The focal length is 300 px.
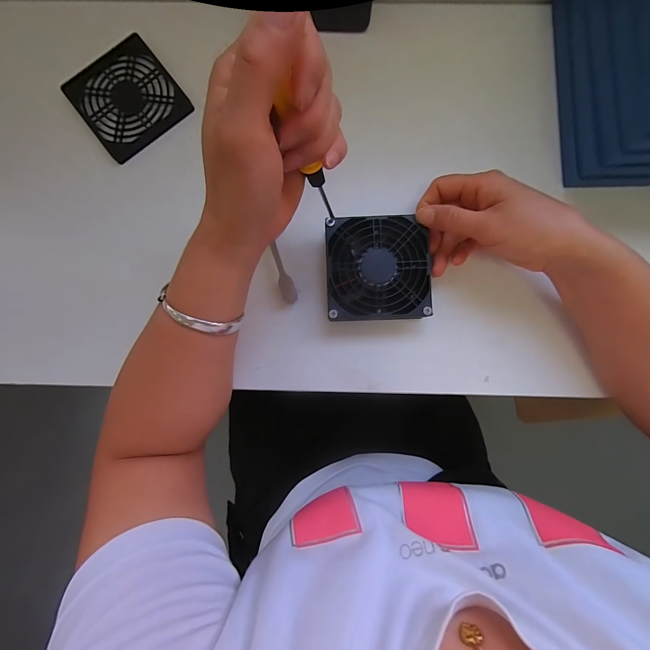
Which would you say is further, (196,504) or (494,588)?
(196,504)

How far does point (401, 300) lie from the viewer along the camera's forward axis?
0.864ft

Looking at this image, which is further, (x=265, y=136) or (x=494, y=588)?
(x=494, y=588)

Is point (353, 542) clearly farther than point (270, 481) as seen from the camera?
No

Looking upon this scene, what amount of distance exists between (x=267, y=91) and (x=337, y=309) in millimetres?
164

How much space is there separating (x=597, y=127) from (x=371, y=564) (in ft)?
1.310

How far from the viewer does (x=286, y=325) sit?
284 mm

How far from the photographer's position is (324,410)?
0.496m

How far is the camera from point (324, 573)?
19.8cm

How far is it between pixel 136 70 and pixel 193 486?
39.6 centimetres

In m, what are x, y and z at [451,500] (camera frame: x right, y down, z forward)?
(0.108, 0.151, 0.254)

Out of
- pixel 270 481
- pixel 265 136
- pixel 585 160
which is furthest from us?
pixel 270 481

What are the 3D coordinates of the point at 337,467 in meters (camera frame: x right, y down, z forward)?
(0.017, 0.201, 0.416)

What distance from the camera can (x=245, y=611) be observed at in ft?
0.556

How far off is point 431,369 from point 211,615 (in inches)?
9.48

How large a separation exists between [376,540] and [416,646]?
62 millimetres

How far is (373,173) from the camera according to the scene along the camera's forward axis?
0.295 metres

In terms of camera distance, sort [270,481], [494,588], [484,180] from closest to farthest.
[494,588]
[484,180]
[270,481]

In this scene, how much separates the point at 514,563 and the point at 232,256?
0.282 metres

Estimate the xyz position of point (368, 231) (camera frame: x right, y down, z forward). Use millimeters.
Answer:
(39, -84, 267)

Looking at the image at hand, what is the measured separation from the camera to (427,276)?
0.862ft

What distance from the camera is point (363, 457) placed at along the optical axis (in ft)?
1.387

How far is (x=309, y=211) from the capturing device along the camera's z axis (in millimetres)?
294
